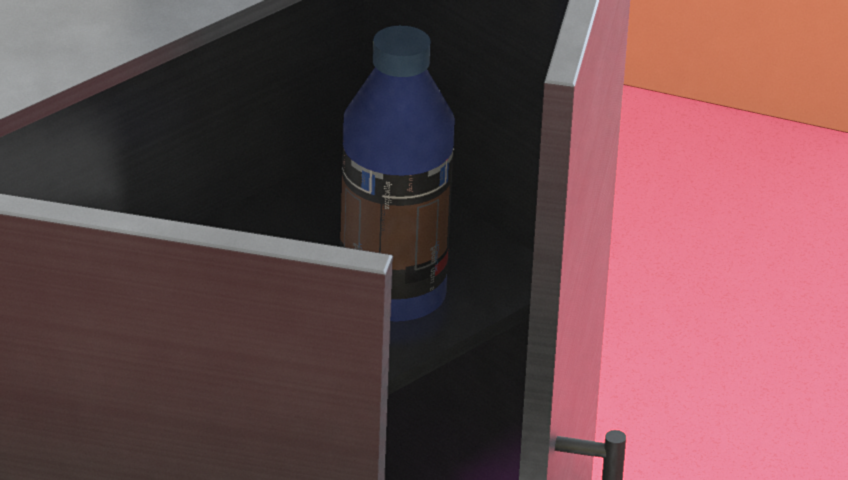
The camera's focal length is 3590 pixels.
1. Check whether the spot at <82, 65> lies at a greater depth than the spot at <471, 447>.
no
2. Check whether the spot at <820, 10> lies at a greater depth than the spot at <432, 146>.
yes
3. Check whether the spot at <94, 303> lies at a greater depth than the bottle at <400, 171>.
no
